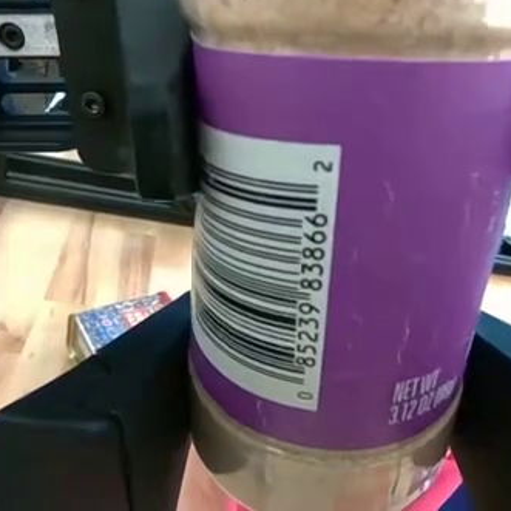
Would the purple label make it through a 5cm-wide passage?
yes

